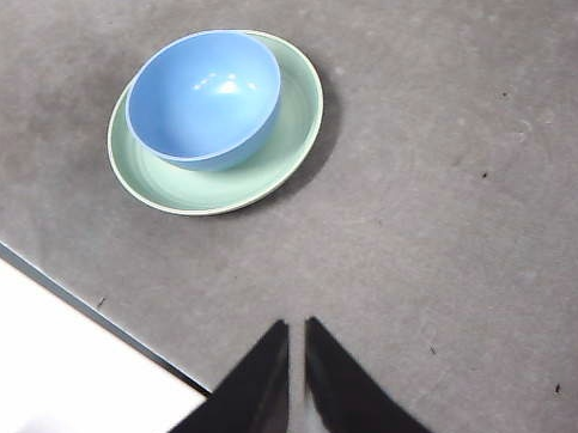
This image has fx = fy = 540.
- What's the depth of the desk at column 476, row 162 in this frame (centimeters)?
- 44 cm
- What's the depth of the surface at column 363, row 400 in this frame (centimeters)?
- 9 cm
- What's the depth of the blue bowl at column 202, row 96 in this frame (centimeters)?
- 50 cm
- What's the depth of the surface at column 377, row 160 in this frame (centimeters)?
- 46 cm
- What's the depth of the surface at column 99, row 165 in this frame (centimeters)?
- 52 cm
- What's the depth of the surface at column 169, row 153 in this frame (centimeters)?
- 47 cm
